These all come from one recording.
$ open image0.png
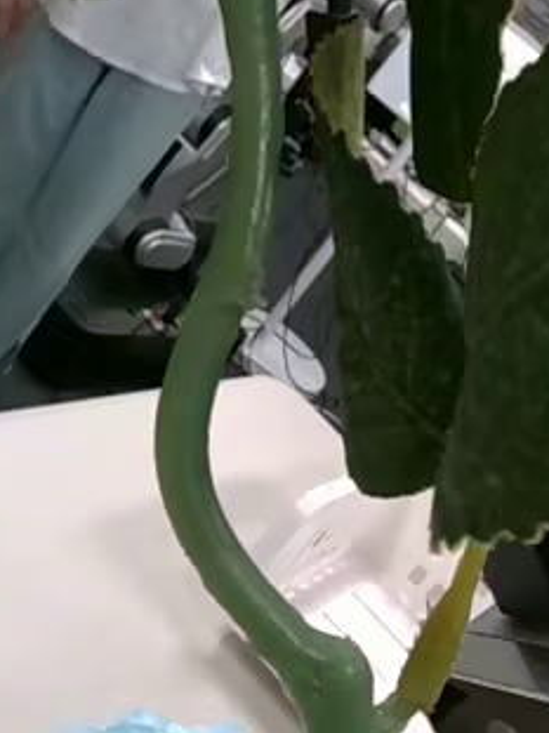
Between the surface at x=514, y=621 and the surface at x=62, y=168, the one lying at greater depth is the surface at x=62, y=168.
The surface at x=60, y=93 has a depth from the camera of 5.4 feet.
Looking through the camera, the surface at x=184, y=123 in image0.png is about 5.6 feet away.
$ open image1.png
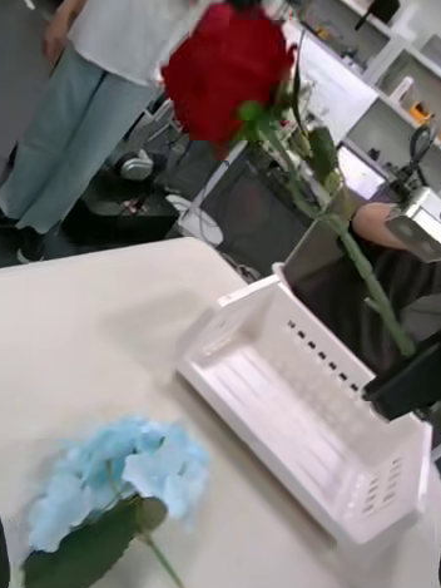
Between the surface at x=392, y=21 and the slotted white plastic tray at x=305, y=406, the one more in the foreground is the slotted white plastic tray at x=305, y=406.
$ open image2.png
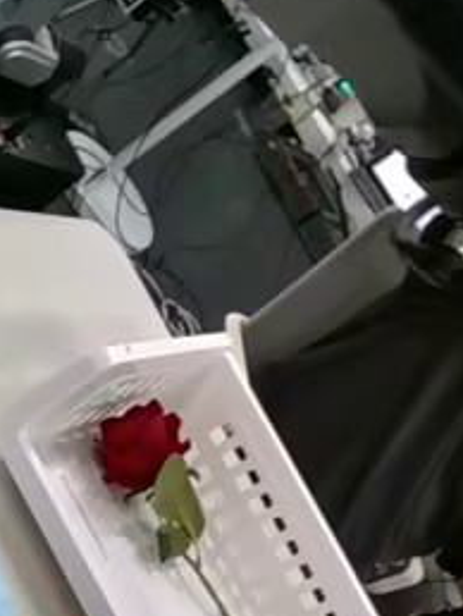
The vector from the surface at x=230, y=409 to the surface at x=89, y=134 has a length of 7.5 feet.
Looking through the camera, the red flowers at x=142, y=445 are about 2.5 feet away.
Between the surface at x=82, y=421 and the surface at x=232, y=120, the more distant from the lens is the surface at x=232, y=120.
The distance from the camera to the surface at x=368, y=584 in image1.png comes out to 2.0 feet.
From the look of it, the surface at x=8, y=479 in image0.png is 2.1 feet from the camera.
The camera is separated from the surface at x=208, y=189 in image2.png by 12.4 feet.
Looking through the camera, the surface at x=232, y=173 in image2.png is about 13.6 feet away.
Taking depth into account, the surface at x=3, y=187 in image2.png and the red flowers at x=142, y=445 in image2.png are 5.9 feet apart.
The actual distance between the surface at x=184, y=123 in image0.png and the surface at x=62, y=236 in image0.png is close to 1.0 feet.
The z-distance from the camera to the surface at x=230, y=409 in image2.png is 2.9 feet.
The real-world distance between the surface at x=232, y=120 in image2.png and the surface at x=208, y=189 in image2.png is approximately 1.5 feet.
